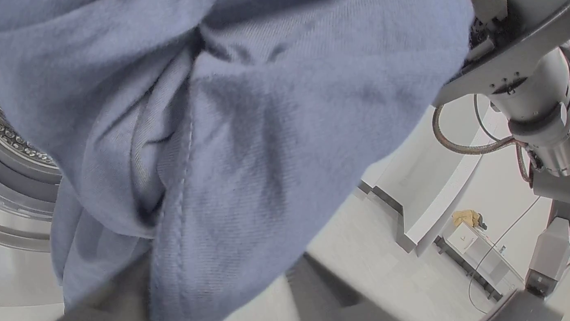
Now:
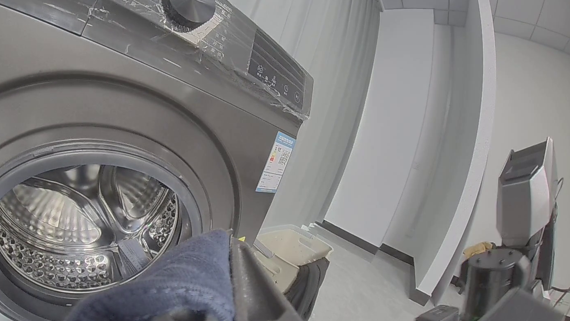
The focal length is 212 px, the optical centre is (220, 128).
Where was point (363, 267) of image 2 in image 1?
[356, 202]
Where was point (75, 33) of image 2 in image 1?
out of view
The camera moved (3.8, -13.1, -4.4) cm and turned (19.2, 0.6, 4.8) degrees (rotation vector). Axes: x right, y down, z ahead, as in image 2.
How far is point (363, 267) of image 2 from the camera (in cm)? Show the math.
Same point in image 1: (356, 202)
Lens distortion: too large to triangulate
Estimated depth ≈ 137.4 cm
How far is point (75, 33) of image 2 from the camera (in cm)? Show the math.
Same point in image 1: out of view, so can't triangulate
Estimated depth ≈ 15.5 cm
